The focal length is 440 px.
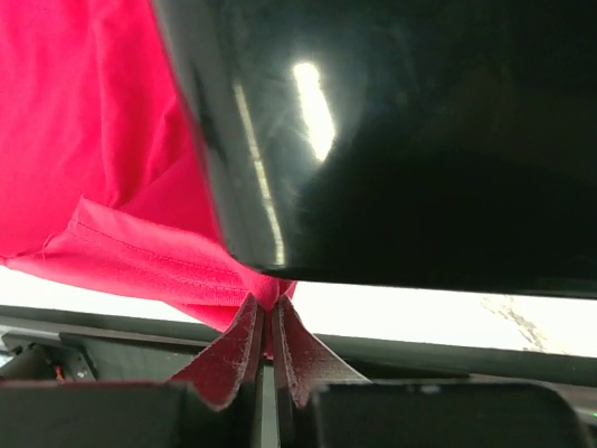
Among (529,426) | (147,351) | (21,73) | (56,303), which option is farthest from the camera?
(56,303)

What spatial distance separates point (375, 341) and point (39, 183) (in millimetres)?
293

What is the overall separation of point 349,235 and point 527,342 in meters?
0.24

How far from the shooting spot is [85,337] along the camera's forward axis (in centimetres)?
50.4

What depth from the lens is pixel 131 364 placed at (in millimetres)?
483

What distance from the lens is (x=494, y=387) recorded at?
3.4 cm

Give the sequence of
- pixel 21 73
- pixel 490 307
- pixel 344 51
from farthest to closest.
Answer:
1. pixel 21 73
2. pixel 490 307
3. pixel 344 51

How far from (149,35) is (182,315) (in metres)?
0.24

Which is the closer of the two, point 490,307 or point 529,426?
point 529,426

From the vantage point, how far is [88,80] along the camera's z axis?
0.32 m

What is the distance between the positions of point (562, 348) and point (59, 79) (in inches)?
15.38

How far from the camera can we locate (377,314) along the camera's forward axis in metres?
0.30

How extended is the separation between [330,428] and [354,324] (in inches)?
11.47

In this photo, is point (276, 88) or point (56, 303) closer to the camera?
point (276, 88)

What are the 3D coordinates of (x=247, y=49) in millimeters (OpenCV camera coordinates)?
(-7, -25, 64)

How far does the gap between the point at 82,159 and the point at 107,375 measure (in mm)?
310

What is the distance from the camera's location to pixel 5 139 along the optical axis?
1.178 feet

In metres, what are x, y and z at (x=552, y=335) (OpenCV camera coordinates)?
(0.146, 0.064, 0.255)

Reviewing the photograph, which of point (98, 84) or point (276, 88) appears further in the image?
point (98, 84)

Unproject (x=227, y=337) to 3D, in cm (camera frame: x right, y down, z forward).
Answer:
(-1.7, 2.7, 10.1)

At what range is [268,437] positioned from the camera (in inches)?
3.36

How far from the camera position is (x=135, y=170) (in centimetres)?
30.2

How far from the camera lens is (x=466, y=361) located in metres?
0.29
